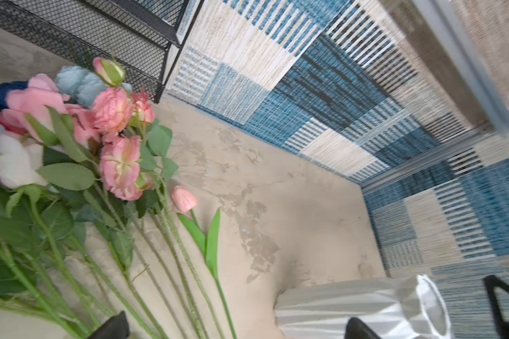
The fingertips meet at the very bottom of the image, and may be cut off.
Going 7 cm along the direction the fingers point: short of the white faceted vase @ x=401, y=306 still?
Yep.
Where is the pink bloom @ x=119, y=156 left-right relative to the gripper fingers, and how far?
It comes to 13.8 cm to the left.
right shift needed to reach the short pink tulip @ x=186, y=202?
Nope.
In this picture, the white faceted vase @ x=401, y=306 is left of the gripper or right?
Right, that's it.
Would the gripper still be short of the short pink tulip @ x=186, y=202 after advancing 50 cm in the direction it points?
Nope.
In the direction the gripper is pointing, how far off is the pink bloom @ x=119, y=156?
Around 19.9 cm forward.
